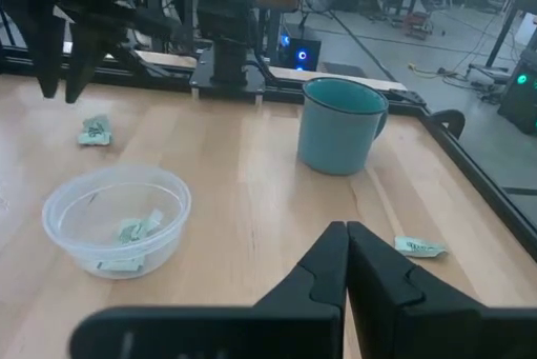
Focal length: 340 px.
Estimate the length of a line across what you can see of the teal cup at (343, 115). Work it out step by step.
Actual span ≈ 13.5 cm
Opposite edges: (338, 174), (347, 80)
Span in pixels = √((347 − 338)² + (174 − 80)²) = 94 px
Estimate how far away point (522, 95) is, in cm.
313.7
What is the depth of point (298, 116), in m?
0.588
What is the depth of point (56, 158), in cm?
38.8
